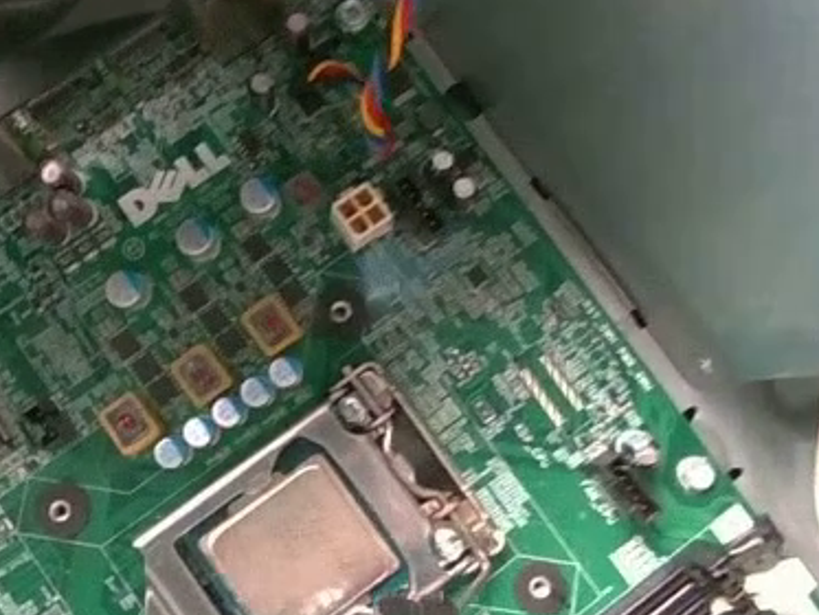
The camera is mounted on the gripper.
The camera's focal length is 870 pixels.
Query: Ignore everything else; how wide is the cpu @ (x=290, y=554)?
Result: I'd say 3.3 centimeters.
